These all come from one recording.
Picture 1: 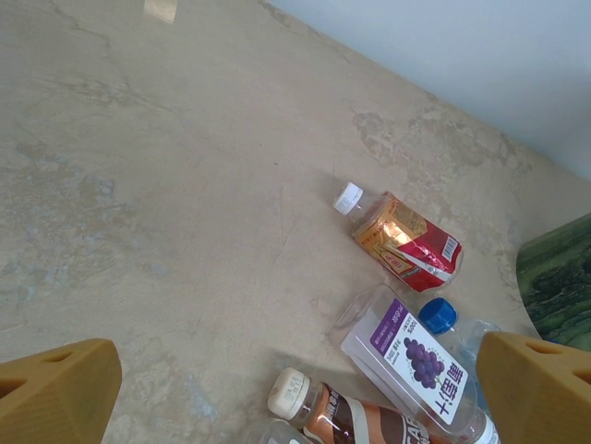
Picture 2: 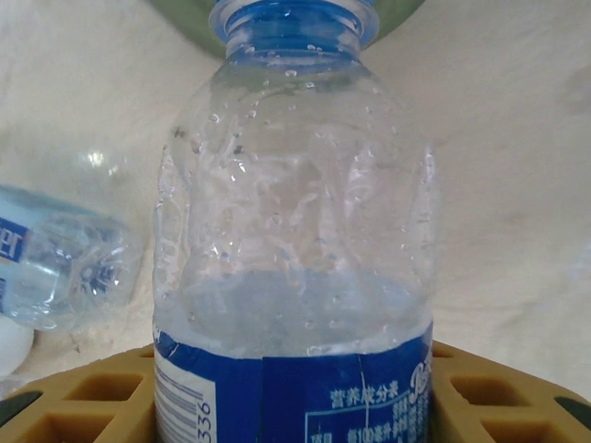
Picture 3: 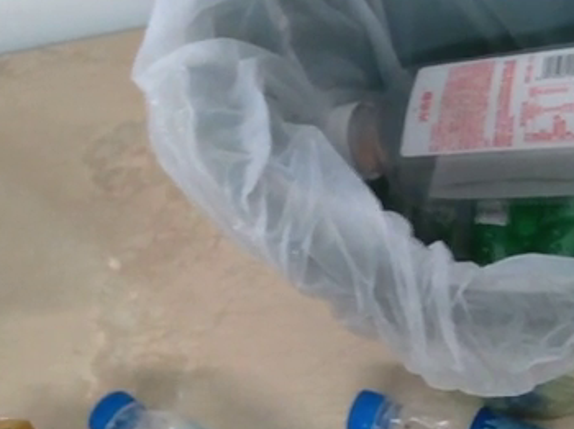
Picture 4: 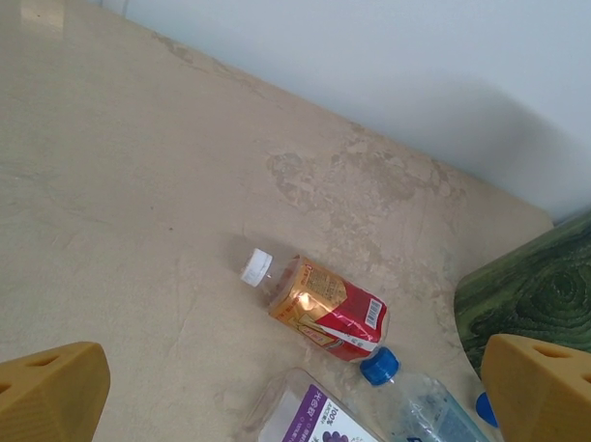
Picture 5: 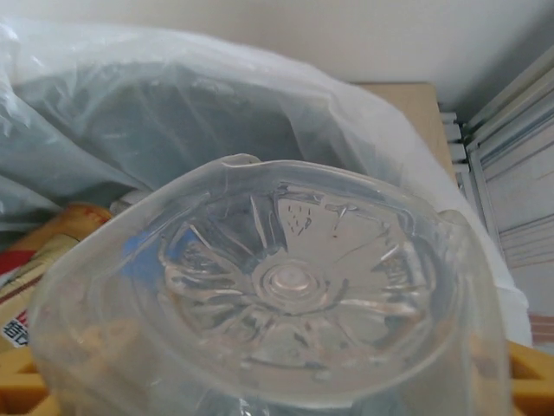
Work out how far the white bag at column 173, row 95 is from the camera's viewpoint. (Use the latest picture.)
around 137 mm

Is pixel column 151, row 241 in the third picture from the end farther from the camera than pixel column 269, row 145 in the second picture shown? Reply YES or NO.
YES

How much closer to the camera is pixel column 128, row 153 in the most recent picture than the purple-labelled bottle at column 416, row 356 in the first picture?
129 mm

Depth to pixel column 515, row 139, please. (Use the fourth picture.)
around 638 mm

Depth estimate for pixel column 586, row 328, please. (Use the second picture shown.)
around 158 mm

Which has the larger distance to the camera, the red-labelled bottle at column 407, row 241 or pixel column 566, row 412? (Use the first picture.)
the red-labelled bottle at column 407, row 241

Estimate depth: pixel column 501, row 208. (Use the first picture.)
around 532 mm

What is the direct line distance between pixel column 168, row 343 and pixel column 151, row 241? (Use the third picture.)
around 89 mm

